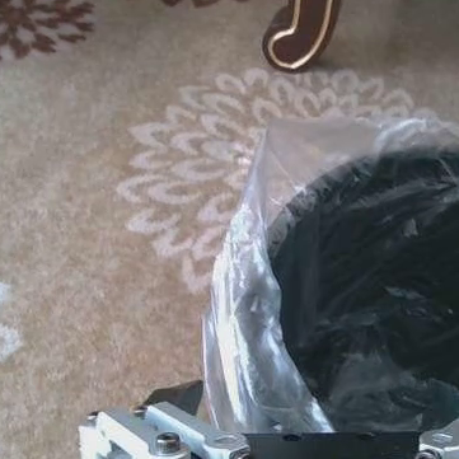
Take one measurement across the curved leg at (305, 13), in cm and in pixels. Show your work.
True size ≈ 6.8 cm
Edge pixels: (287, 6), (335, 25)
Size in the image = √((335 - 287)² + (25 - 6)²) = 52 px
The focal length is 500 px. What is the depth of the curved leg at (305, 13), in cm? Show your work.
Depth = focal length × true size / size in the image = 500 × 6.8 / 52 = 65.4 cm
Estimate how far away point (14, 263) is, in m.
0.485
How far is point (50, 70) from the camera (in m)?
0.653
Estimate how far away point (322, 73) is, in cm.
71.9
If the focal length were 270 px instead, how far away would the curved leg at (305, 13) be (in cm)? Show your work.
Depth = focal length × true size / size in the image = 270 × 6.8 / 52 = 35.3 cm
